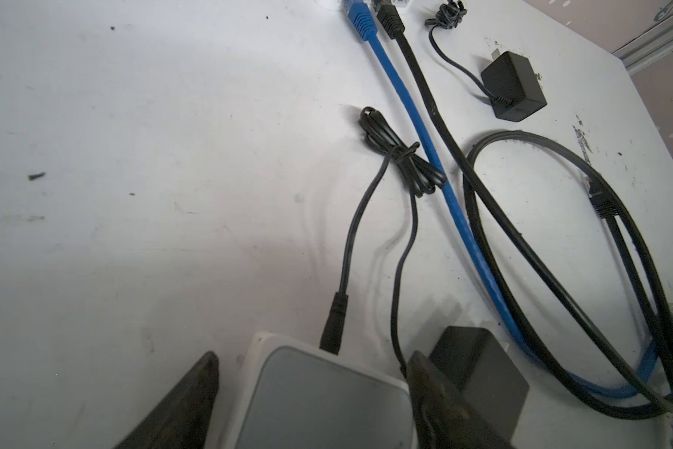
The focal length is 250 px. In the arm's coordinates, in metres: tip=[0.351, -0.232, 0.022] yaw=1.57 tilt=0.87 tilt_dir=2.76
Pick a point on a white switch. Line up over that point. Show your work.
White switch: at (324, 400)
Where the gripper would land: (310, 364)
Gap right in the image ≈ 0.001 m
Gap up in the image ≈ -0.008 m
Image right, in the arm's axes = (cos(yaw), sin(yaw)) = (cos(1.57), sin(1.57)) = (0.001, 1.000)
Image up, in the arm's axes = (-sin(yaw), cos(yaw)) = (-1.000, 0.001)
Move = gap right × image right + gap up × image up = 0.001 × (0.001, 1.000) + (-0.008) × (-1.000, 0.001) = (0.008, 0.001) m
Target = tip + move = (0.351, -0.232) + (0.008, 0.001) = (0.359, -0.231) m
Length of the move = √(0.008² + 0.001²) = 0.008 m
Lined up to begin with (within 0.02 m)? 0.008 < 0.02, so yes
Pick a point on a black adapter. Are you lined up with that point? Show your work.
Black adapter: at (476, 361)
Where the gripper would land: (310, 364)
Gap right in the image ≈ 0.081 m
Gap up in the image ≈ -0.004 m
Image right, in the arm's axes = (cos(yaw), sin(yaw)) = (cos(1.57), sin(1.57)) = (0.001, 1.000)
Image up, in the arm's axes = (-sin(yaw), cos(yaw)) = (-1.000, 0.001)
Move = gap right × image right + gap up × image up = 0.081 × (0.001, 1.000) + (-0.004) × (-1.000, 0.001) = (0.004, 0.081) m
Target = tip + move = (0.351, -0.232) + (0.004, 0.081) = (0.355, -0.151) m
Length of the move = √(0.004² + 0.081²) = 0.081 m
Lined up (within 0.02 m)? 0.081 ≥ 0.02, so no
